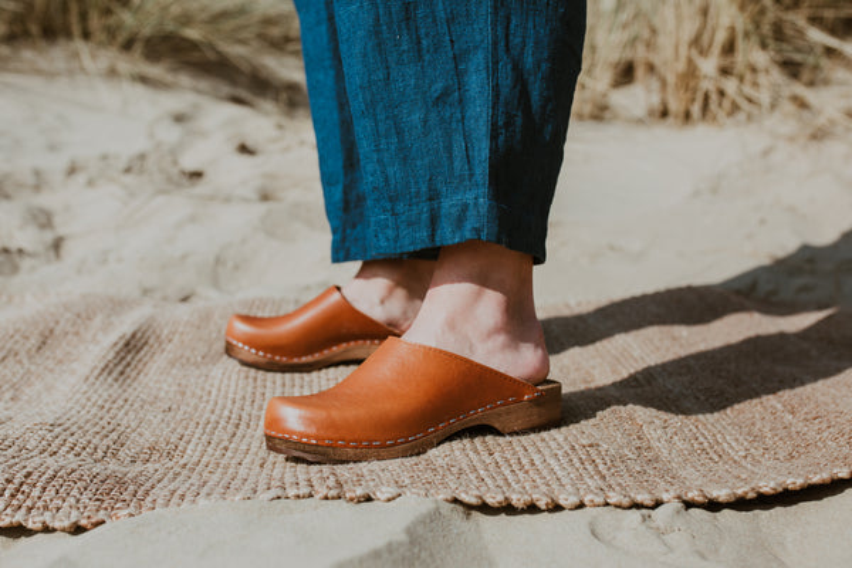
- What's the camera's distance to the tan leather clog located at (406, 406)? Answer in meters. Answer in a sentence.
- In camera coordinates, the tan leather clog located at (406, 406) has a depth of 1.019 m.
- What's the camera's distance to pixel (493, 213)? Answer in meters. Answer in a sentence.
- In camera coordinates, pixel (493, 213) has a depth of 0.992 m.
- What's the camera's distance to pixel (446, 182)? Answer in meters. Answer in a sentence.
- In camera coordinates, pixel (446, 182) has a depth of 1.000 m.
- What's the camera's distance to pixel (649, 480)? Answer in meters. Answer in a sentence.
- In camera coordinates, pixel (649, 480) has a depth of 1.000 m.
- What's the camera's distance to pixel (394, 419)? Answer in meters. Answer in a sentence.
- In camera coordinates, pixel (394, 419) has a depth of 1.018 m.
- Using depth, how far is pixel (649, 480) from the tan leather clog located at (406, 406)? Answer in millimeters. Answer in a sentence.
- The Euclidean distance from pixel (649, 480) to the tan leather clog located at (406, 406) measures 212 mm.
